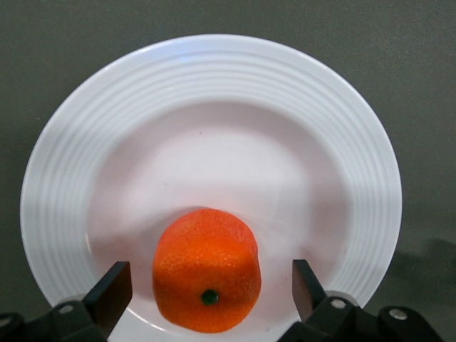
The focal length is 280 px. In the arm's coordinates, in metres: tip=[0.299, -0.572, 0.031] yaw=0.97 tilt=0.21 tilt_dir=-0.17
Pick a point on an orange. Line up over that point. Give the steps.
Orange: pixel (206, 277)
Where the gripper would land: (212, 278)
Error right in the image ≈ -0.003 m
Error up in the image ≈ 0.020 m
Image right, in the arm's axes = (cos(yaw), sin(yaw)) = (cos(0.97), sin(0.97)) = (0.565, 0.825)
Image up, in the arm's axes = (-sin(yaw), cos(yaw)) = (-0.825, 0.565)
Move = error right × image right + error up × image up = -0.003 × (0.565, 0.825) + 0.020 × (-0.825, 0.565) = (-0.018, 0.009) m
Goal = tip + move = (0.299, -0.572) + (-0.018, 0.009) = (0.281, -0.563) m
Distance to move = √((-0.018)² + 0.009²) = 0.02012 m
Lined up before moving (within 0.02 m)? 0.02012 ≥ 0.02, so no
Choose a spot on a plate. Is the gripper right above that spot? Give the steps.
Plate: pixel (238, 125)
Where the gripper would land: (212, 278)
Error right in the image ≈ 0.019 m
Error up in the image ≈ 0.088 m
Image right, in the arm's axes = (cos(yaw), sin(yaw)) = (cos(0.97), sin(0.97)) = (0.565, 0.825)
Image up, in the arm's axes = (-sin(yaw), cos(yaw)) = (-0.825, 0.565)
Move = error right × image right + error up × image up = 0.019 × (0.565, 0.825) + 0.088 × (-0.825, 0.565) = (-0.062, 0.065) m
Goal = tip + move = (0.299, -0.572) + (-0.062, 0.065) = (0.237, -0.507) m
Distance to move = √((-0.062)² + 0.065²) = 0.090 m
Lined up (within 0.02 m)? 0.090 ≥ 0.02, so no
